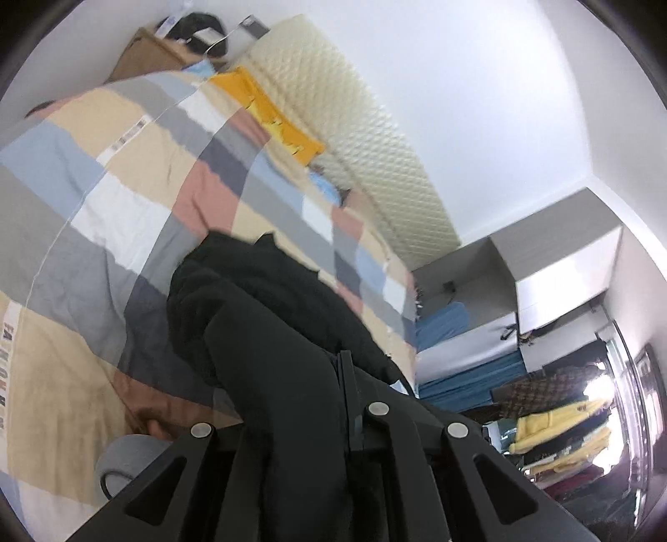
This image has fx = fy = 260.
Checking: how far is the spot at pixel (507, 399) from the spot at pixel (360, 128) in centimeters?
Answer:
164.8
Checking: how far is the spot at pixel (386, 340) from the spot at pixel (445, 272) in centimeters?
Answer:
101.2
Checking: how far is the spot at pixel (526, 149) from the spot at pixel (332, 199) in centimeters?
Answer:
138.1
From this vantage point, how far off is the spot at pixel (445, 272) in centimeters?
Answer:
181.9
